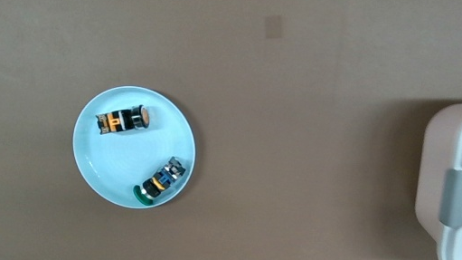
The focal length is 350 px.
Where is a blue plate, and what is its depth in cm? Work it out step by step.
Location: (115, 161)
Edge pixels: (73, 147), (194, 147)
Apparent size = 194 - 73 = 121 px
Physical size ~ 18.4 cm
Distance = focal length * physical size / apparent size = 350 * 18.4 / 121 = 53.2 cm
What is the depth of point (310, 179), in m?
0.543
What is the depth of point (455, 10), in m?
0.474
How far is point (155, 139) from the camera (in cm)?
53.4
